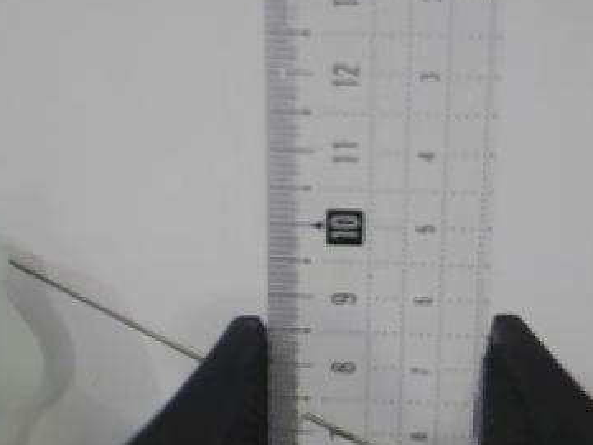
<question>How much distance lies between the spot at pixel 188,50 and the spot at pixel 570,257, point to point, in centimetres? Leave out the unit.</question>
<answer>31</answer>
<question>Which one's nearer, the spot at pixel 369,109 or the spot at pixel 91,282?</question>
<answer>spot at pixel 369,109</answer>
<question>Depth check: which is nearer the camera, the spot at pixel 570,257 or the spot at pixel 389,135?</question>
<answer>spot at pixel 389,135</answer>
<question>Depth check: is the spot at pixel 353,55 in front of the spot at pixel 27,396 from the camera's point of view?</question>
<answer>yes</answer>
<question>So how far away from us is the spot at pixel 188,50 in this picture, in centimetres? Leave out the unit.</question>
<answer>59</answer>
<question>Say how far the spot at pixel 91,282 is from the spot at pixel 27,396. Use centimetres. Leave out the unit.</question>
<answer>11</answer>
